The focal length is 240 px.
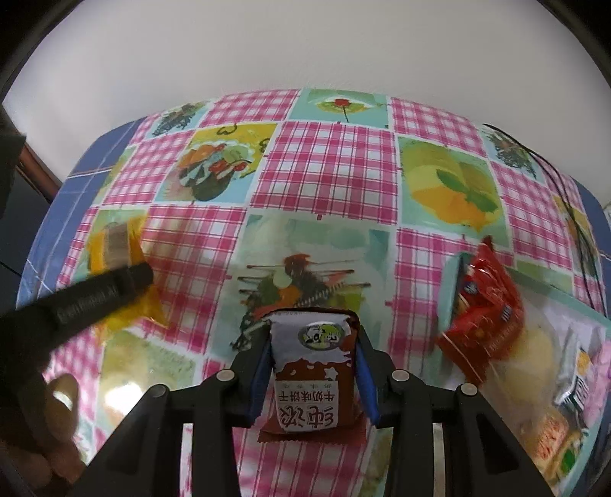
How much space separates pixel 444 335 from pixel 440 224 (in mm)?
104

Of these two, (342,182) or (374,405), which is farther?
(342,182)

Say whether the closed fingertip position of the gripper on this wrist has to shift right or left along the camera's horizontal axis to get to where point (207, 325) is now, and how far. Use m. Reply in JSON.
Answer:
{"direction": "left", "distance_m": 0.076}

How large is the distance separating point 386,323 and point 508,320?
3.23 inches

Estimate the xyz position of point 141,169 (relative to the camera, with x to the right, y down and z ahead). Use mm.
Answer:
(-223, -132, 233)

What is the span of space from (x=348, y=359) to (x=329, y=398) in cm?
2.2

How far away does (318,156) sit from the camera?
0.202 metres

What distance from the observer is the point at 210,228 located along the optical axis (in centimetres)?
18.7

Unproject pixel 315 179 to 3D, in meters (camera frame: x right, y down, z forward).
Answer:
(0.005, -0.078, 0.193)

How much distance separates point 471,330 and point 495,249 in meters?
0.109

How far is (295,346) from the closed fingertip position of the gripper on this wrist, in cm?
3.1

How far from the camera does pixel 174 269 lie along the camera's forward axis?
0.176 metres

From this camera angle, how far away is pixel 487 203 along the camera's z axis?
0.568 ft

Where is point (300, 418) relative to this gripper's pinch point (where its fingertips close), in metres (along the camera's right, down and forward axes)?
(-0.006, 0.036, -0.031)

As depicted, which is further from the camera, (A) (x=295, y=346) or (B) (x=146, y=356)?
(B) (x=146, y=356)

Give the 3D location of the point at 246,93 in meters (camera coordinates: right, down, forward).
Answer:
(-0.093, -0.259, 0.266)

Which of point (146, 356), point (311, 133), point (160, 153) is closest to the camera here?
point (146, 356)

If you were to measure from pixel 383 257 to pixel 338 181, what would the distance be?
76 millimetres

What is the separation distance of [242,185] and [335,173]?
85 millimetres

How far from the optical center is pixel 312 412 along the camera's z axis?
9.8 cm

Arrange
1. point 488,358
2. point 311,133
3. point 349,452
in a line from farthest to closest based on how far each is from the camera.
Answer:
point 311,133 > point 349,452 > point 488,358

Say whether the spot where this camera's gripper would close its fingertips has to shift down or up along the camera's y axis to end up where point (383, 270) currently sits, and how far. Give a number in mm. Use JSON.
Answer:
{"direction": "up", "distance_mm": 35}

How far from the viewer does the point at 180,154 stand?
22.9 centimetres

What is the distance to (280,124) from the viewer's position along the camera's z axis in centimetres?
22.6

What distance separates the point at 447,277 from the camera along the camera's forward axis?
13.8 centimetres

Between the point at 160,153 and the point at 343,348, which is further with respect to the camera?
the point at 160,153

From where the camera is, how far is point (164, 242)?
18.7 cm
